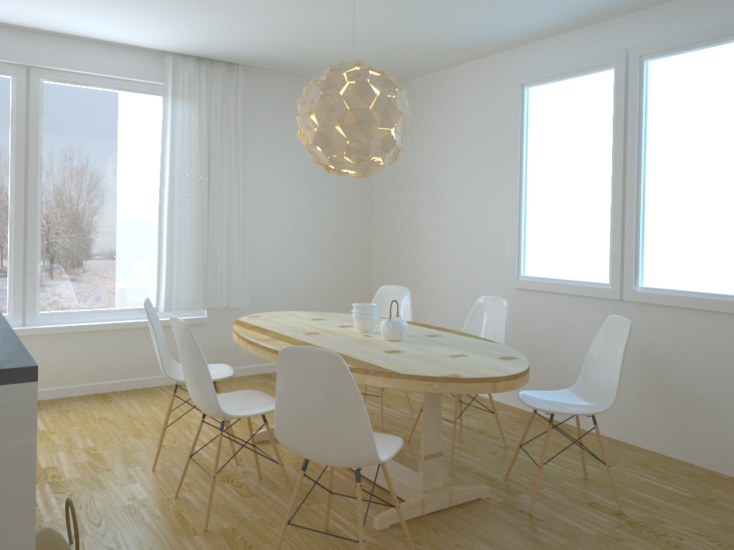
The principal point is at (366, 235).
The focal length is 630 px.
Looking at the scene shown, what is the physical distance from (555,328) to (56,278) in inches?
146

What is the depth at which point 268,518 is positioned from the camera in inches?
113

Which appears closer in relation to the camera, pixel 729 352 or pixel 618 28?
pixel 729 352

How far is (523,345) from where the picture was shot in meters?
4.70

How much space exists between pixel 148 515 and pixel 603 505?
2.13 m

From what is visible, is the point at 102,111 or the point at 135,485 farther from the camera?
the point at 102,111

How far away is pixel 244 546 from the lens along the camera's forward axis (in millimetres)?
2603

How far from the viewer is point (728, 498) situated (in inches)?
125

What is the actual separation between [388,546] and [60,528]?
141 cm

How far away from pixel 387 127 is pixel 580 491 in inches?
82.5

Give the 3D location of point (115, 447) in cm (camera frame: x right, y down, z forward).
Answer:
(-147, 125, 372)

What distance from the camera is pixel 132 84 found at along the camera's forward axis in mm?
5072

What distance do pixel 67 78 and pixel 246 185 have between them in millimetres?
1622

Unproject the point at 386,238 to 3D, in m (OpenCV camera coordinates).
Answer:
(0.19, 0.03, 6.14)

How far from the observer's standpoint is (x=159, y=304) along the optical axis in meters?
5.10

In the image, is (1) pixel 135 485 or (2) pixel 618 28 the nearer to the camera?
(1) pixel 135 485

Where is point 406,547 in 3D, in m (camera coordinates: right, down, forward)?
(0.16, 1.29, 2.62)

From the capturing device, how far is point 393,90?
3.26m

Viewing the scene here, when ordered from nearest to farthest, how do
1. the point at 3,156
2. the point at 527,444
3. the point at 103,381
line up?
the point at 527,444 < the point at 3,156 < the point at 103,381

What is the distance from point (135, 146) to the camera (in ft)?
16.8

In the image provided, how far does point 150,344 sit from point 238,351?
30.3 inches

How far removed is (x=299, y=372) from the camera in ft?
7.31

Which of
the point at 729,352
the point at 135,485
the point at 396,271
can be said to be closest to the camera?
the point at 135,485
